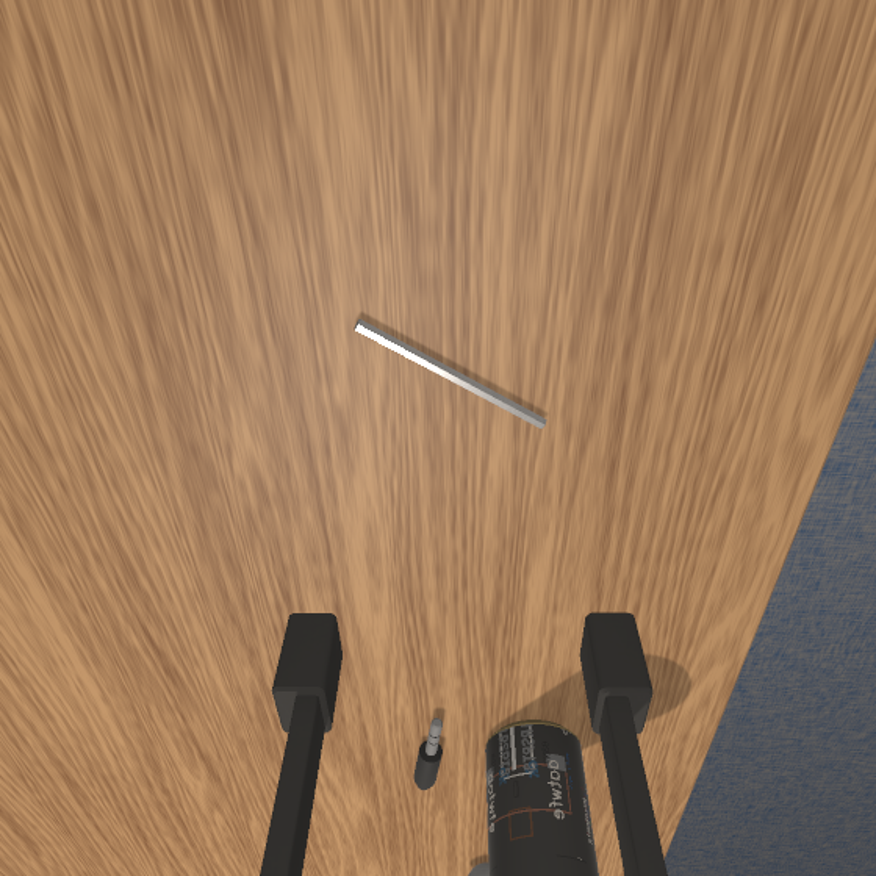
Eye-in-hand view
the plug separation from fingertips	31.2 cm
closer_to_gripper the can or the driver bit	The driver bit
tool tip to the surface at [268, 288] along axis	13.8 cm
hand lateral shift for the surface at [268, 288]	6.2 cm left
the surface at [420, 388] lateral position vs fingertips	1.3 cm left
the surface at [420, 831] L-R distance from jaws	1.9 cm left
